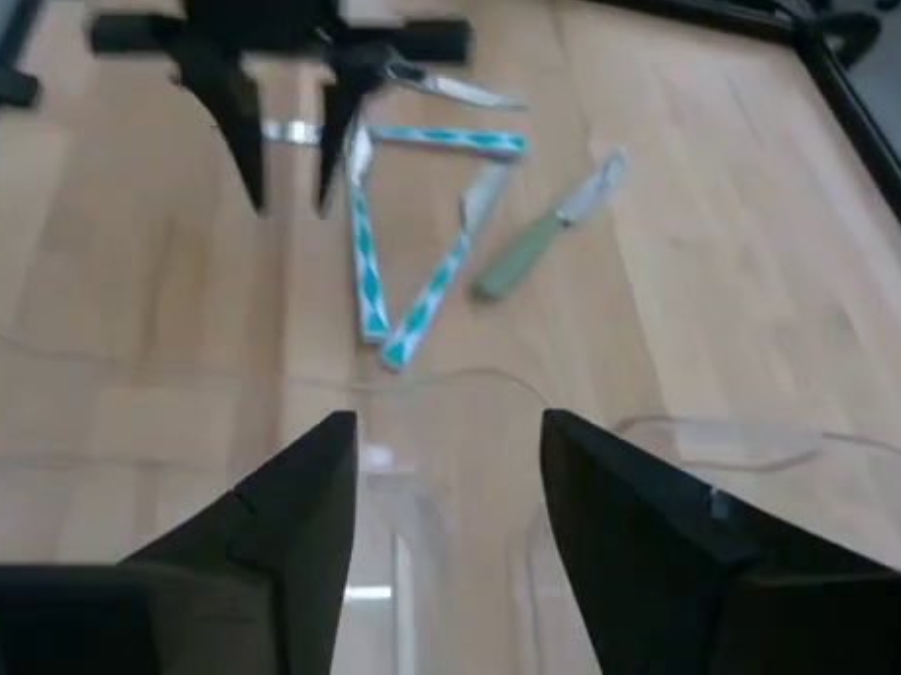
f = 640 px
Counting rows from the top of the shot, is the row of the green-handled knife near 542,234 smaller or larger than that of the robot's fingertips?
smaller
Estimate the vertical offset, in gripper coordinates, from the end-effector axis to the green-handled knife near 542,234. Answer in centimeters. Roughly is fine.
down 4 centimeters
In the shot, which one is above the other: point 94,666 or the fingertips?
the fingertips
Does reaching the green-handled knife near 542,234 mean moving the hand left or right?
right
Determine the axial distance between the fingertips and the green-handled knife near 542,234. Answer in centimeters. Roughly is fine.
34 centimeters
